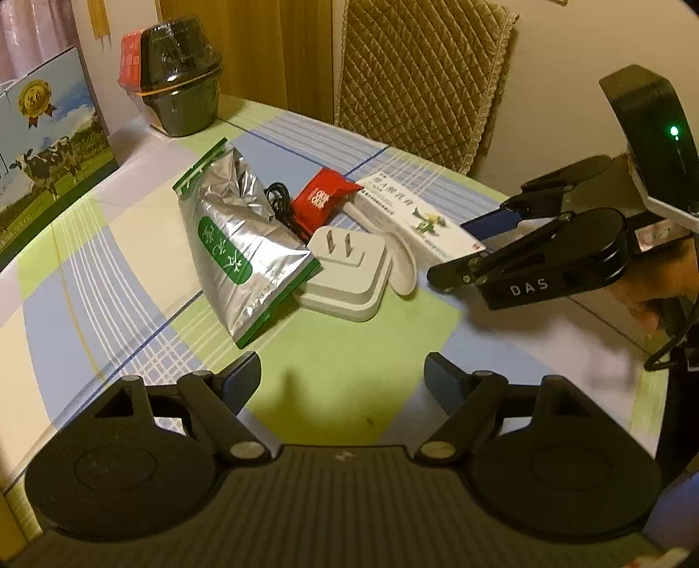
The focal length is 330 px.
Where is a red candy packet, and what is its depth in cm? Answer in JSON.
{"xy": [319, 198], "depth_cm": 27.2}
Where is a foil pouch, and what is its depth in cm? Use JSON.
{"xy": [248, 261], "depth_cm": 21.9}
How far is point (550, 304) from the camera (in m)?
0.23
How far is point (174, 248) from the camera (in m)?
0.27
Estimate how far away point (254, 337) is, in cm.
22.1
